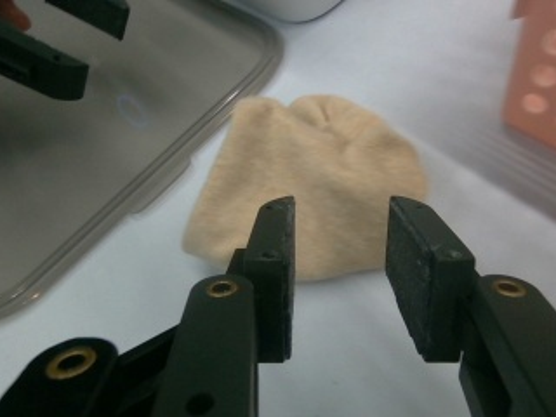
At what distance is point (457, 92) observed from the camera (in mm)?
183

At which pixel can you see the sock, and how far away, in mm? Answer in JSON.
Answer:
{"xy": [327, 157], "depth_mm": 140}

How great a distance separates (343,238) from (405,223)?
0.06m

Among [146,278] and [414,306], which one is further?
[146,278]

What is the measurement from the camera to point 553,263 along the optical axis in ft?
0.45

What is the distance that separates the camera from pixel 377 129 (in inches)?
6.02

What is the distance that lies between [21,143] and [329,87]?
204 millimetres

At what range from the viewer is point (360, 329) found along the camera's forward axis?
14.7 centimetres

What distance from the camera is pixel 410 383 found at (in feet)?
0.44

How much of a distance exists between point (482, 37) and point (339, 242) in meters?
0.14

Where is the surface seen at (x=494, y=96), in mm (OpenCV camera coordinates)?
(106, -55, 175)

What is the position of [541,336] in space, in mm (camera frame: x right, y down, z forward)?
(41, 20, 55)

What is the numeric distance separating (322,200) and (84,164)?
163mm

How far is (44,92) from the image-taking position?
0.591ft

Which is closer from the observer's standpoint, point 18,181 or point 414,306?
point 414,306

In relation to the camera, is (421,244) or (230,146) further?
(230,146)

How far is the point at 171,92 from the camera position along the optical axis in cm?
24.4

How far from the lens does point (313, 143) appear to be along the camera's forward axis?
14.2cm
